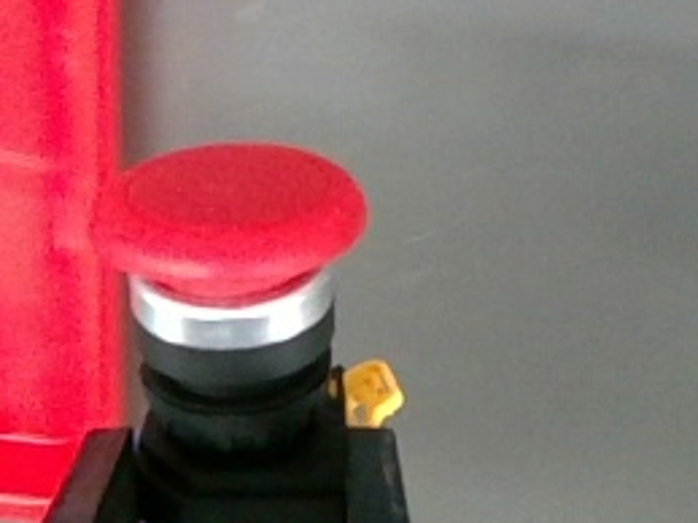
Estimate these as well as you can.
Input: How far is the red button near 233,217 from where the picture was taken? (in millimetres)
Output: 136 millimetres
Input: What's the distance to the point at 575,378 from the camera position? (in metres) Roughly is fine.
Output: 0.47 metres
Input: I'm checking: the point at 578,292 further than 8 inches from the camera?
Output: yes
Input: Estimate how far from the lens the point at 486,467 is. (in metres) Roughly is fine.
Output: 0.50 metres
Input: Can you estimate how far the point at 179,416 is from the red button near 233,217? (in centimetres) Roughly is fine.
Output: 3 centimetres
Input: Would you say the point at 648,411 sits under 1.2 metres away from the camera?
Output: yes
